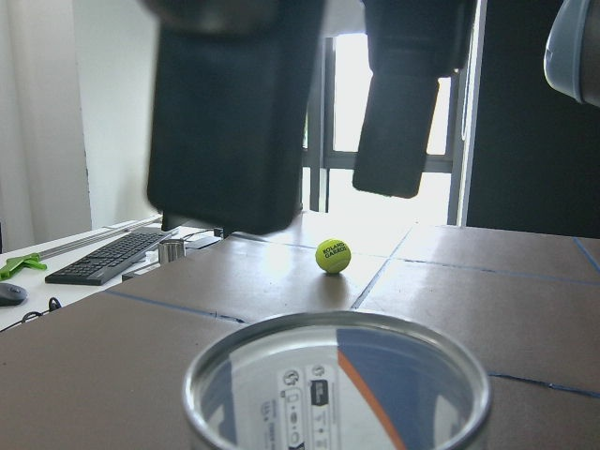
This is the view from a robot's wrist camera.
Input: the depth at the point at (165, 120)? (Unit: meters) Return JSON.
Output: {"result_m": 0.106}
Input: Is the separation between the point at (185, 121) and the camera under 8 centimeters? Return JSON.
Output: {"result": false}
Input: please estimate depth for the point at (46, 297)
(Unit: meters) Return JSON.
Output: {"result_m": 0.947}
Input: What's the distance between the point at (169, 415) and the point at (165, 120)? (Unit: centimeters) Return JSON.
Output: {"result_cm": 38.3}
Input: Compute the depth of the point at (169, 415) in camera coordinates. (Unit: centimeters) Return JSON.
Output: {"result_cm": 41.5}
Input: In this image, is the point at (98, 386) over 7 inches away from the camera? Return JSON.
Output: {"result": true}
